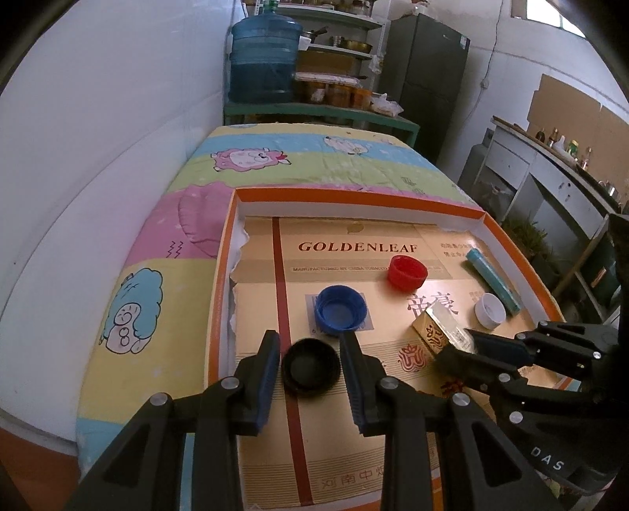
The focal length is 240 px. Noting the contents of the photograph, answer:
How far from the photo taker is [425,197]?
1.015 ft

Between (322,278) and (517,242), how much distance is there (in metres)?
1.33

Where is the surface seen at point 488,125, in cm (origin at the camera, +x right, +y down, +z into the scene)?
(148.7, -124.7, 131.5)

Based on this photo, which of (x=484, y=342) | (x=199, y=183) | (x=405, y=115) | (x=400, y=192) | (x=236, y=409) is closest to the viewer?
(x=236, y=409)

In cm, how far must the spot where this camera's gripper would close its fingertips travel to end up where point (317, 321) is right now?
1.1

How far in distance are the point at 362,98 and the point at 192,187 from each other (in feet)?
2.99

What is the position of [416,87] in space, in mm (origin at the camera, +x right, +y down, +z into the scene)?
(835, -1488, 1349)

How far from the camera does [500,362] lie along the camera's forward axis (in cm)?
9.6

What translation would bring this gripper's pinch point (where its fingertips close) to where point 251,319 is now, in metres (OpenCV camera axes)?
(-0.035, -0.008, 0.008)

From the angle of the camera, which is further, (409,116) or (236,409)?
(409,116)

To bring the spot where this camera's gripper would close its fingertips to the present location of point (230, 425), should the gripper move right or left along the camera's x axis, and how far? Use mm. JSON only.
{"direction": "left", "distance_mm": 25}

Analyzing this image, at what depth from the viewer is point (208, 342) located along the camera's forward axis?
99 millimetres

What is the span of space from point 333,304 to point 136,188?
0.741 ft

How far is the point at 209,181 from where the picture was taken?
10.52 inches

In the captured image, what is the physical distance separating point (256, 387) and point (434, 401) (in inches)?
2.53

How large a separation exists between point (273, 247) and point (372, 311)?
0.300ft

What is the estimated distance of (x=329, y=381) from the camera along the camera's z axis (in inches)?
4.60

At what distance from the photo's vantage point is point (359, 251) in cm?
19.9

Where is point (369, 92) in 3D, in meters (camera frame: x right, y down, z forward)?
(0.246, -0.773, 0.791)

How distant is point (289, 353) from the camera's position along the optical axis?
12.3cm

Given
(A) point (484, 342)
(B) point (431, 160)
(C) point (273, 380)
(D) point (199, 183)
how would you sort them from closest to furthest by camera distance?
(C) point (273, 380) < (A) point (484, 342) < (D) point (199, 183) < (B) point (431, 160)

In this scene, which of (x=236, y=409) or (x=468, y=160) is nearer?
(x=236, y=409)

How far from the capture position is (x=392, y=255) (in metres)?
0.20

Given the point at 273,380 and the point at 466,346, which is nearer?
the point at 273,380

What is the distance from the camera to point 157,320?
0.13 metres

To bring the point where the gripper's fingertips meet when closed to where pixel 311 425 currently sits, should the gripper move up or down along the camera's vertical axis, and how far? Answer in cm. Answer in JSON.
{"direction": "down", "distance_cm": 4.2}

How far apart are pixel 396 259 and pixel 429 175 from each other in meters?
0.32
